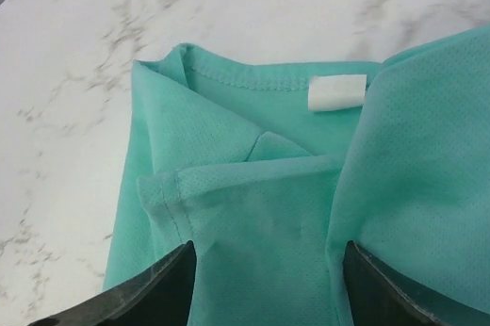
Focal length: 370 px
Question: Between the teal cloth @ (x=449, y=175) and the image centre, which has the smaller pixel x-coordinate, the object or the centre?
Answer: the centre

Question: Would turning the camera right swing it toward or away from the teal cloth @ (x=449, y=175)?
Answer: toward

